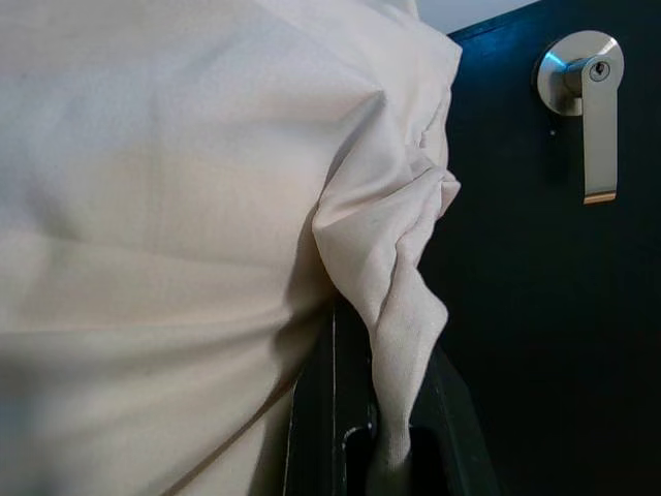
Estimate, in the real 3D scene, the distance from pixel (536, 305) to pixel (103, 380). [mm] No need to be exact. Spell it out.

Three hundred ninety-two millimetres.

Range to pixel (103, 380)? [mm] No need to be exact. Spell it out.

Sixty-three millimetres.

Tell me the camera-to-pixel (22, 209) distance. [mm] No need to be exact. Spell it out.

Sixty-three millimetres.

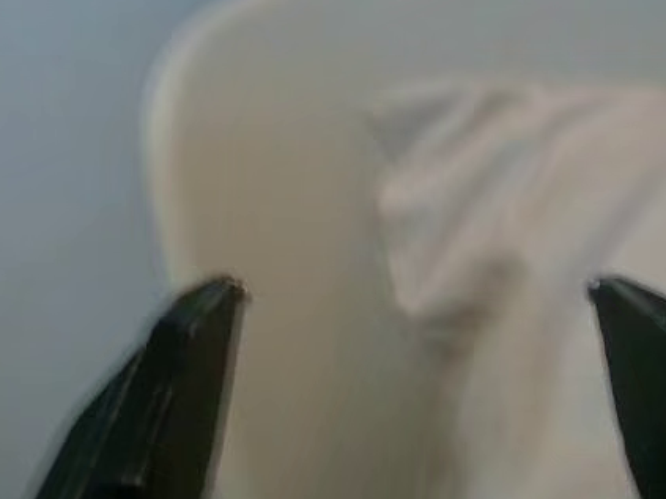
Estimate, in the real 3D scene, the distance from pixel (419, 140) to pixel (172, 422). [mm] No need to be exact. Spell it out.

One hundred eighty-eight millimetres.

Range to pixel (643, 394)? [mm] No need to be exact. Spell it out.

Ninety-three millimetres.

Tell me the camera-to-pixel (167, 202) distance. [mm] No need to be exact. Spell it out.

Two hundred thirty-six millimetres.

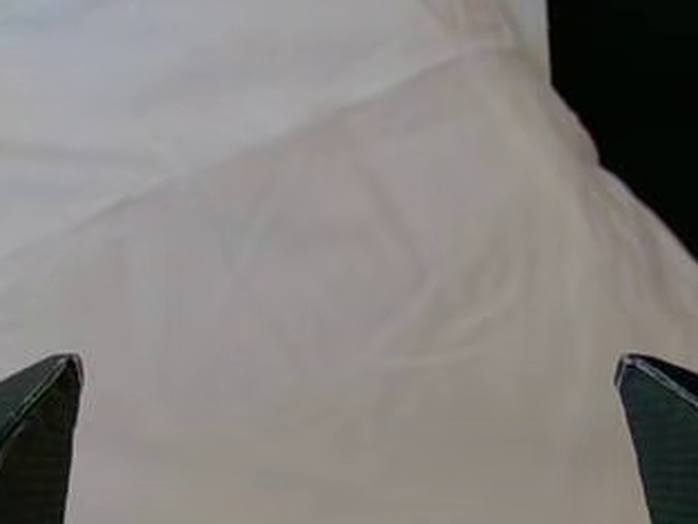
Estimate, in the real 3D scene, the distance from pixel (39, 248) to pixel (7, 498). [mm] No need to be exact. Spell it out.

One hundred ninety millimetres.

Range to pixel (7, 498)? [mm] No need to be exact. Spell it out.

Eighty-three millimetres.

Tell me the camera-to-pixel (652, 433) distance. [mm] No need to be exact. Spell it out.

One hundred ten millimetres.

